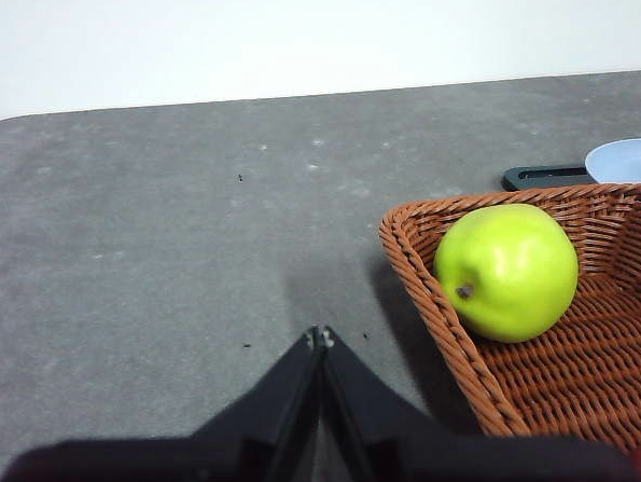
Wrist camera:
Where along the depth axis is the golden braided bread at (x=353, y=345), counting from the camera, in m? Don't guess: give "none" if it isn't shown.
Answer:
none
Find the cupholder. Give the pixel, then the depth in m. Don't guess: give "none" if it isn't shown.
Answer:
none
How far is the spot at pixel (x=88, y=118) to the spot at pixel (x=483, y=67), in m?
Answer:
That's roughly 0.578 meters.
Need to know if the spot at pixel (x=485, y=269) is further from the camera than the spot at pixel (x=412, y=2).
Answer:
No.
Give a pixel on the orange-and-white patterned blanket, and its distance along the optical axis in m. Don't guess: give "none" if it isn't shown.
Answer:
none
